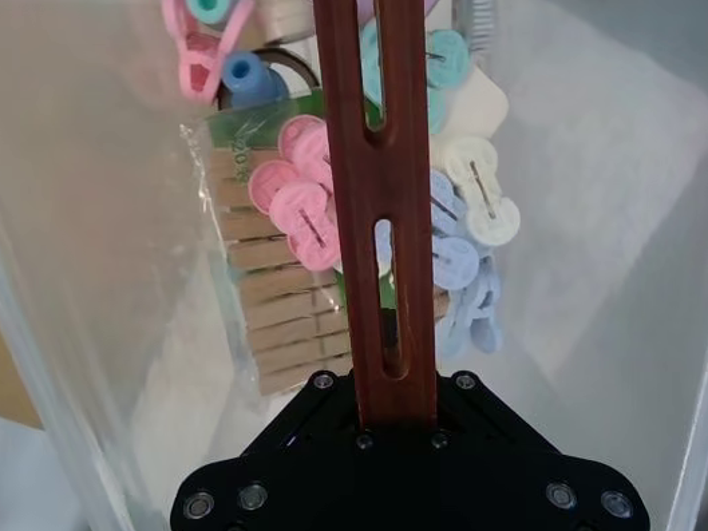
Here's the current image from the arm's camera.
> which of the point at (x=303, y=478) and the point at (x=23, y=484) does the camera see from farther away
The point at (x=23, y=484)
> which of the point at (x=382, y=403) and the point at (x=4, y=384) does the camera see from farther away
The point at (x=4, y=384)
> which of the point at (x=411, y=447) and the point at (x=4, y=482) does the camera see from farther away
The point at (x=4, y=482)
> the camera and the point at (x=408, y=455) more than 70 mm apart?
Yes
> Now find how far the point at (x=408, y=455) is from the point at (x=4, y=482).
Approximately 759 mm
